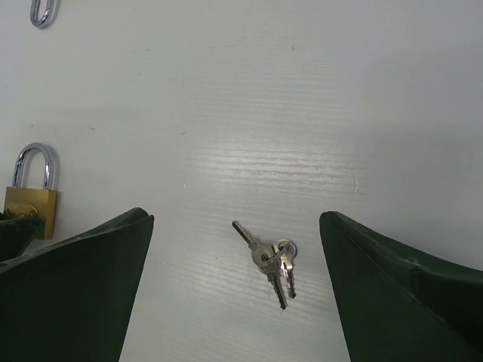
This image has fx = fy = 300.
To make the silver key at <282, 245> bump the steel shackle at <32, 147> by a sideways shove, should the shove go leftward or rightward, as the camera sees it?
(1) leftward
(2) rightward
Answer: (1)
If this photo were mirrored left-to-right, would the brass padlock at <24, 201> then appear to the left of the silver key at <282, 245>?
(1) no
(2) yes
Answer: (1)
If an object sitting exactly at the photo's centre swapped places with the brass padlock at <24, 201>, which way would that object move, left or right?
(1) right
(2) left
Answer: (2)
